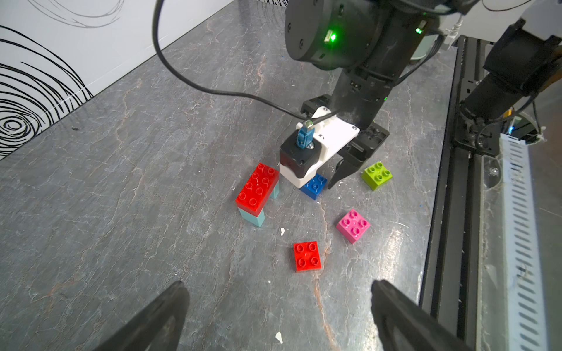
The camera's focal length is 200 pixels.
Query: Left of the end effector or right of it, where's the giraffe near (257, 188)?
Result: left
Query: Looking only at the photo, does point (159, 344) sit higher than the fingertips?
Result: No.
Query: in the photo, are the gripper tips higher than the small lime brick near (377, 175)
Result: No.
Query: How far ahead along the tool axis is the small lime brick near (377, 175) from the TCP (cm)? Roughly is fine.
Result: 21
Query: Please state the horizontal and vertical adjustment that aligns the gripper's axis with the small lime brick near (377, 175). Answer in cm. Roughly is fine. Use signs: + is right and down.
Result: (15, 5)
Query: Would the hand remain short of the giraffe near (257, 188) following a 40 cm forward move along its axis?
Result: No.
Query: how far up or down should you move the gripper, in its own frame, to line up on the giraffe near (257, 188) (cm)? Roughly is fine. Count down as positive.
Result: 4
